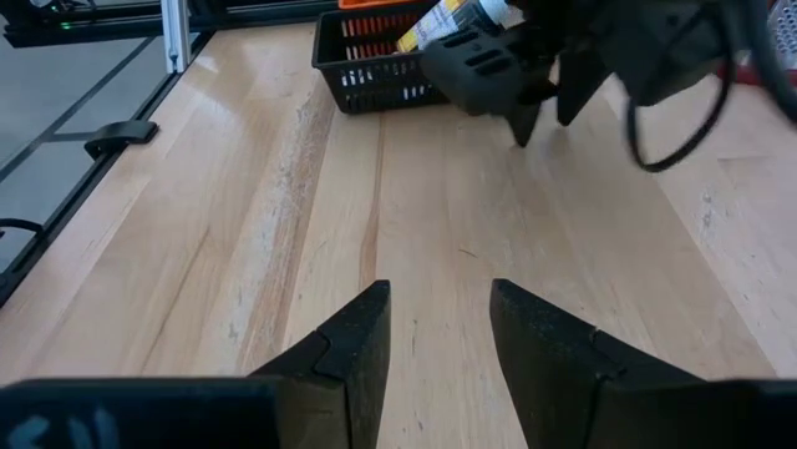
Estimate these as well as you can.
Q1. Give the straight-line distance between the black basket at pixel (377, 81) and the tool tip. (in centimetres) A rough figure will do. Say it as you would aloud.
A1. twenty-five centimetres

